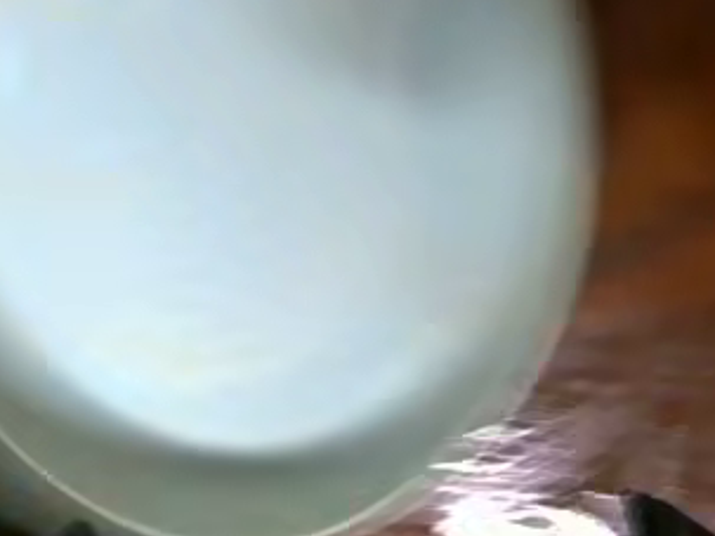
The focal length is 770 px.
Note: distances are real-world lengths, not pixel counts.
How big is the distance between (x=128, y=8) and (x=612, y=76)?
0.108m

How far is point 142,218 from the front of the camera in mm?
187

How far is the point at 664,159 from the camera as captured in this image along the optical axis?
0.478 ft

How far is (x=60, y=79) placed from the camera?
0.187 meters

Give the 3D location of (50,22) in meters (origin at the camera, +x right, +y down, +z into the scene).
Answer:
(-0.074, -0.059, 0.183)

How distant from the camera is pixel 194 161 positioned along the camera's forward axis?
0.179m

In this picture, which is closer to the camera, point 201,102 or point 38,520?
point 201,102

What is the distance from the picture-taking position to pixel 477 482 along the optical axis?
0.572ft

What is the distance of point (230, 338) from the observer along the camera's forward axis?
0.186 meters

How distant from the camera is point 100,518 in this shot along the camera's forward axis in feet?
0.707

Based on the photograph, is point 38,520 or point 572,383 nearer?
point 572,383

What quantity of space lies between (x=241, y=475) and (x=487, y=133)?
0.106 metres

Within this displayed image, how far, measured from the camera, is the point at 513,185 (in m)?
0.156

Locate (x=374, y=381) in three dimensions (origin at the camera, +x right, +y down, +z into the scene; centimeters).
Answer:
(0.4, 2.6, 17.4)

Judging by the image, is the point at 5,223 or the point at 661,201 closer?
the point at 661,201

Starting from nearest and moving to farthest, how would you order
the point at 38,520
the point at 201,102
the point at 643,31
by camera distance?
1. the point at 643,31
2. the point at 201,102
3. the point at 38,520

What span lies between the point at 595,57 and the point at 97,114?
11.5 cm

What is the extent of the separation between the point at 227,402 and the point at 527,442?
0.073 m

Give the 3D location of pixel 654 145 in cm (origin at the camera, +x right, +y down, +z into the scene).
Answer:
(5.6, -2.3, 14.6)

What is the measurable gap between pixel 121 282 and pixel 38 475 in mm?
72

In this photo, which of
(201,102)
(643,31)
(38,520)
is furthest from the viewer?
(38,520)

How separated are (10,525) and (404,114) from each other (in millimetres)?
176

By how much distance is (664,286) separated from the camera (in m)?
0.151
